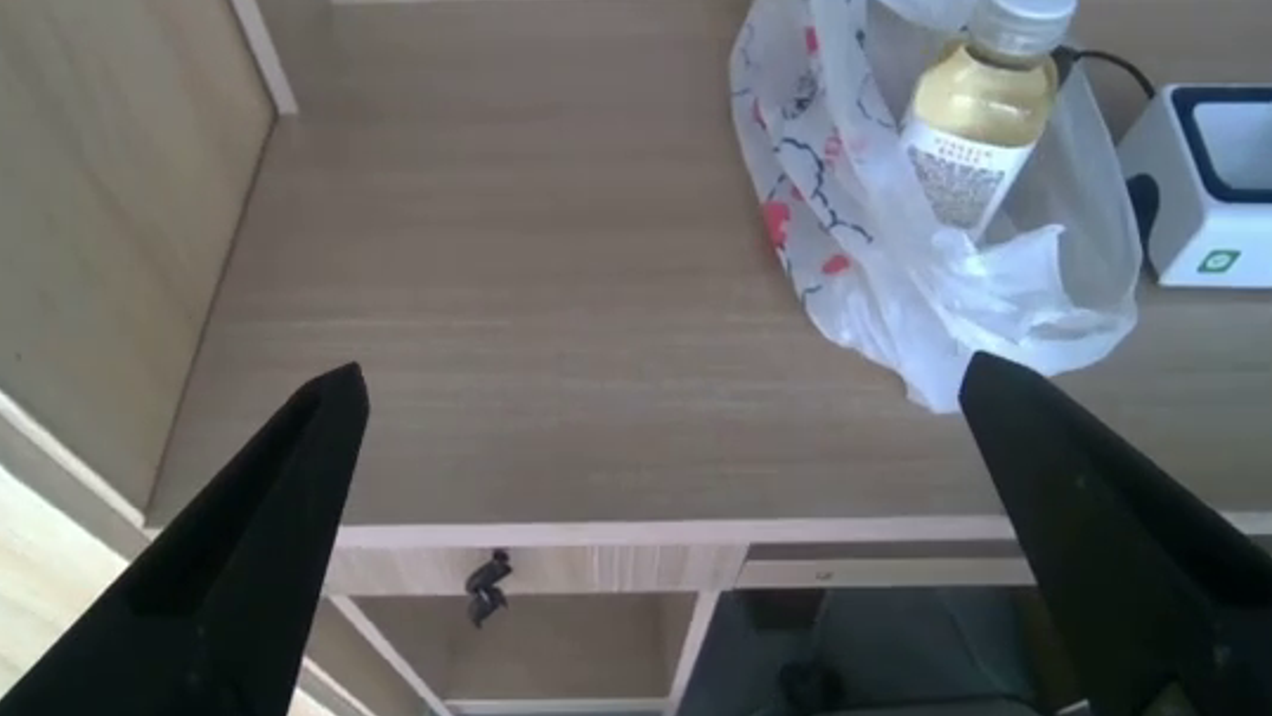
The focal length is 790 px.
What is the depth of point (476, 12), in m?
0.63
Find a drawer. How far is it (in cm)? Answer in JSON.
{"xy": [554, 568], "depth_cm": 47.2}
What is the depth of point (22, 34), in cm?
31.5
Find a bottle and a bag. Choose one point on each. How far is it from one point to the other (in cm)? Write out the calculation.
Bottle: at (984, 95), depth: about 34.4 cm
Bag: at (949, 277), depth: about 32.9 cm
Offset across the image: about 8.7 cm
Depth offset = 34.4 - 32.9 = 1.5 cm
Distance = sqrt(offset across the image^2 + depth offset^2) = sqrt(8.7^2 + 1.5^2) = 8.8 cm
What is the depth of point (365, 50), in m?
0.60
